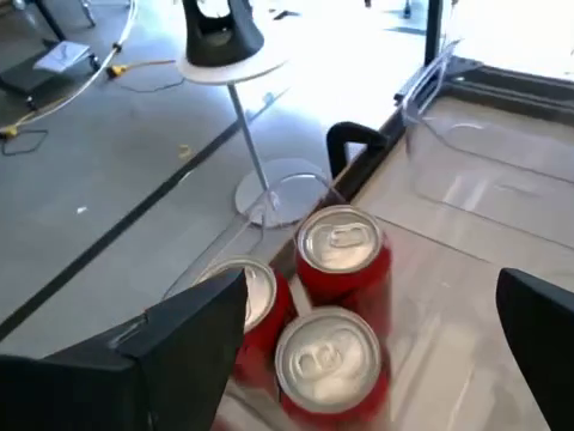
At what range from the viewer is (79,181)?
6.753 feet

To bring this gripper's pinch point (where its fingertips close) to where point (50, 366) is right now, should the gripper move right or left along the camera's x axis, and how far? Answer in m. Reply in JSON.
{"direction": "left", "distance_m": 0.047}

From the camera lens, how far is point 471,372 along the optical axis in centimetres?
29.0

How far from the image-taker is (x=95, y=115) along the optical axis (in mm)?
2483

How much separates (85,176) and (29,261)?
20.56 inches

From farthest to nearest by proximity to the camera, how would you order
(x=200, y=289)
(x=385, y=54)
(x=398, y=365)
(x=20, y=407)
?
(x=385, y=54), (x=398, y=365), (x=200, y=289), (x=20, y=407)

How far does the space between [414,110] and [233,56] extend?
0.82m

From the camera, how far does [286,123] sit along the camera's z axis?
2.06m

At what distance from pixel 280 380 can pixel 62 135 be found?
2.61m

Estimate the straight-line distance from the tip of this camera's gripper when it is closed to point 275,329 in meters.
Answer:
0.13

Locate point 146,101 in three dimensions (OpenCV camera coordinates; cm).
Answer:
(-85.7, -70.4, 248.0)

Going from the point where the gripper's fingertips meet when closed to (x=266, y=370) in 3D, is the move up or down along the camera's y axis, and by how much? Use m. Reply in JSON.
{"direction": "down", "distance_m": 0.075}

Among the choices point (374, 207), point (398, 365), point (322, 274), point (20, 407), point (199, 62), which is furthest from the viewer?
point (199, 62)

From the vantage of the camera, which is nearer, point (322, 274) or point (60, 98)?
point (322, 274)

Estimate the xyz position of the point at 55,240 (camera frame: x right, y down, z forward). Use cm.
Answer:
(-101.3, 10.9, 180.2)

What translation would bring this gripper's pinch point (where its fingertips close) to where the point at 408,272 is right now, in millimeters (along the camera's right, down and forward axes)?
(96, 34, 253)

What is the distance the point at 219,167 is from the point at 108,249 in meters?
0.61

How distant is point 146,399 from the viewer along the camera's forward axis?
6.3 cm

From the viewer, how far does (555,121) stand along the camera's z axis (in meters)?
0.45

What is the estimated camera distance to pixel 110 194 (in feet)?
6.37

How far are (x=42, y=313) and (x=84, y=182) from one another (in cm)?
73.7

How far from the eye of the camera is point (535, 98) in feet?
1.55

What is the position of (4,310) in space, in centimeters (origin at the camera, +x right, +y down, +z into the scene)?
(-108.2, 36.7, 158.7)

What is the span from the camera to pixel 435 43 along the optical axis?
1.95m

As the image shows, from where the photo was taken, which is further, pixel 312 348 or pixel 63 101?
pixel 63 101

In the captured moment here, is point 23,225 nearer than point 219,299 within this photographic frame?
No

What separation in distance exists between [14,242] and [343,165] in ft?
6.14
